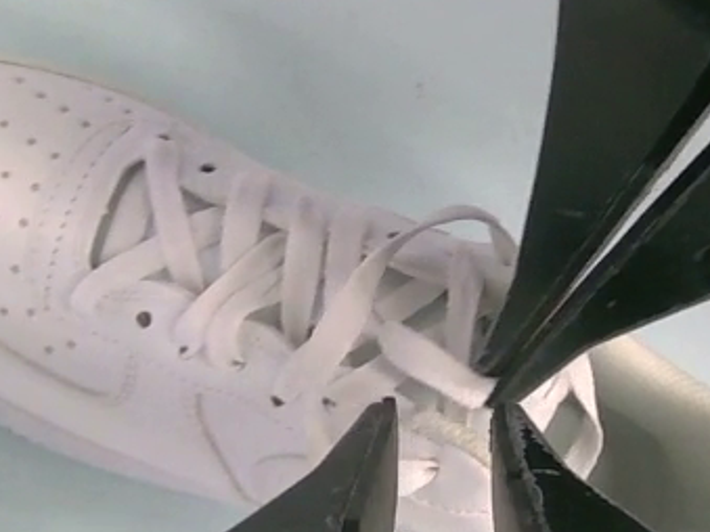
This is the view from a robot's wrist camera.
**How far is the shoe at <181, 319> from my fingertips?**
8cm

